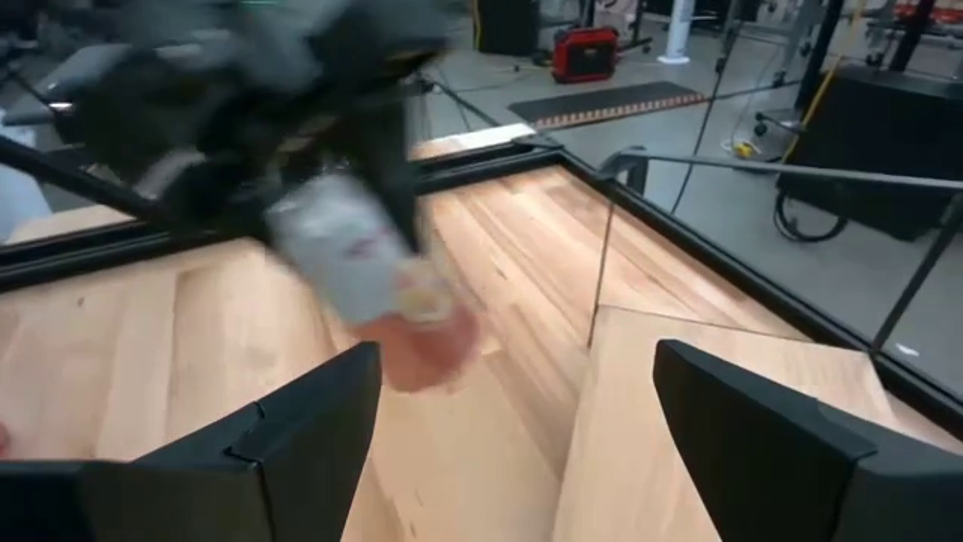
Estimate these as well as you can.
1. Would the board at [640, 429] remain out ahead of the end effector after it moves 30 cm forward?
No
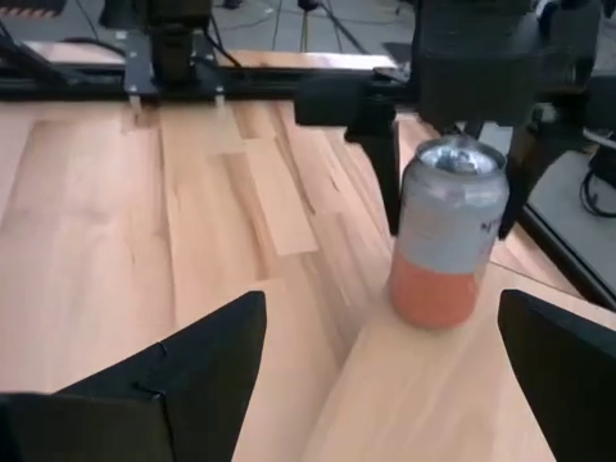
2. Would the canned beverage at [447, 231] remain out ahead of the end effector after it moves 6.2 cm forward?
Yes
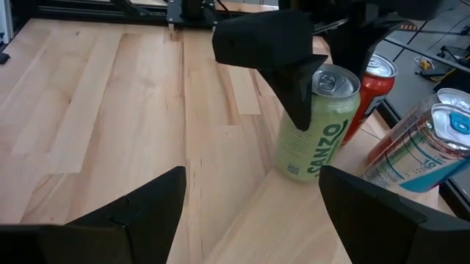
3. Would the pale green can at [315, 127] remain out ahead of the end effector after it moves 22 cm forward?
No
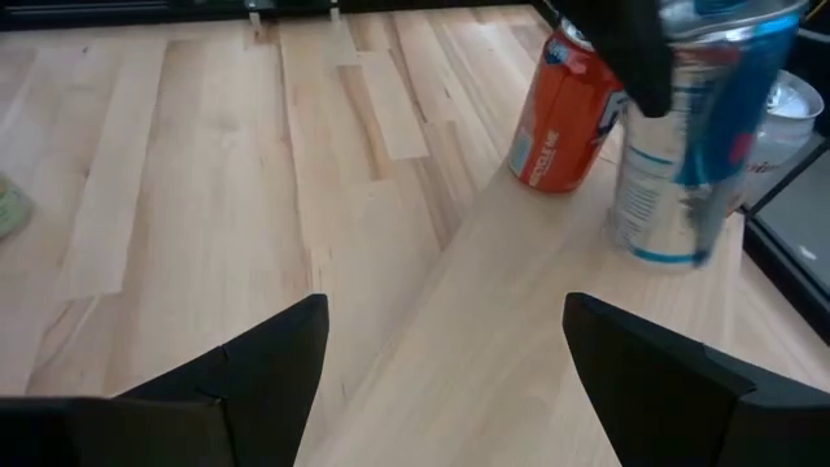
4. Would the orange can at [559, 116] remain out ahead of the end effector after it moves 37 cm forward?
No
